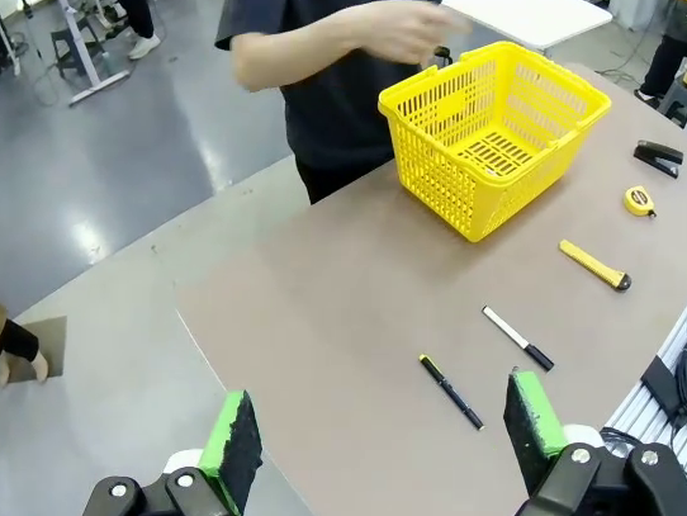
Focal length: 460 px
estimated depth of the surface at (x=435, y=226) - 769 millimeters.
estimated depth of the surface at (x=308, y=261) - 742 millimeters.
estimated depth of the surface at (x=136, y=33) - 2999 millimeters.
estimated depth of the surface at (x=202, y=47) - 3040 millimeters.
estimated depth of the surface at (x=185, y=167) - 2244 millimeters.
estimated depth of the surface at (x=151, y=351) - 1638 millimeters.
